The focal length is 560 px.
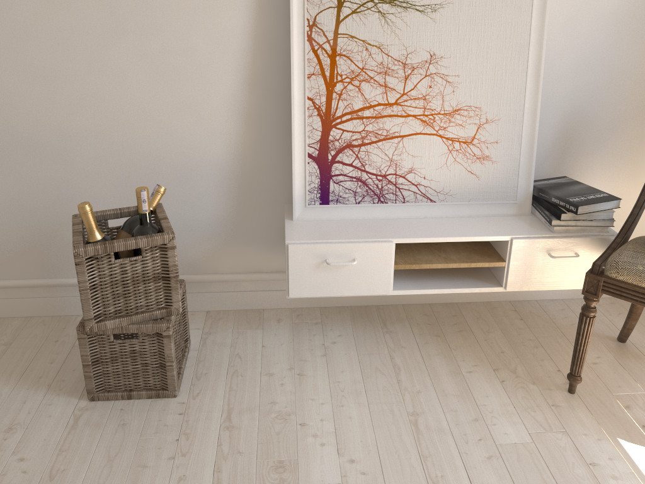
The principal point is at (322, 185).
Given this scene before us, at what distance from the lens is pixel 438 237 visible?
5.97ft

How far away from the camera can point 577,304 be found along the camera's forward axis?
7.46 ft

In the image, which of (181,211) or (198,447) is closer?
(198,447)

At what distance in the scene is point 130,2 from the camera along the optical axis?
5.95 feet

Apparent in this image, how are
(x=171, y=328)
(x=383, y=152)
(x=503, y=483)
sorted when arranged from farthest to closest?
(x=383, y=152) → (x=171, y=328) → (x=503, y=483)

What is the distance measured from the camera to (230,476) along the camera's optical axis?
1.46 meters

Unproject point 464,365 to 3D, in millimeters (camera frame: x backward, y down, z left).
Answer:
(-1898, 614, -485)

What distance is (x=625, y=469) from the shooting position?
149 cm

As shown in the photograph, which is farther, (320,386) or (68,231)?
(68,231)

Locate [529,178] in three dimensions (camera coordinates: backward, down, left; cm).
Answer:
(-197, -3, -73)

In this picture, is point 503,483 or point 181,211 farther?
point 181,211

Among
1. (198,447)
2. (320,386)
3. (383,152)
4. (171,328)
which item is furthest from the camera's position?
(383,152)

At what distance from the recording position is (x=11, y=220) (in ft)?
6.68

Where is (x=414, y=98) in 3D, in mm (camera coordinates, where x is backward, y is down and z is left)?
(-1881, -296, -310)

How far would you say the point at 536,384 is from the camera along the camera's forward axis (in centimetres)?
181

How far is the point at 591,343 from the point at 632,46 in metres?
1.08

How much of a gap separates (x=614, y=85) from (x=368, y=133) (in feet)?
3.07

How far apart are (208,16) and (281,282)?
103 cm

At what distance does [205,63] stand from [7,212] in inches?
36.1

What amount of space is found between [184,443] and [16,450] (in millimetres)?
460

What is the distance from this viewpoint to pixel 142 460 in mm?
1507

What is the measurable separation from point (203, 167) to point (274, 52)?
49cm

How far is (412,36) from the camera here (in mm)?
1833
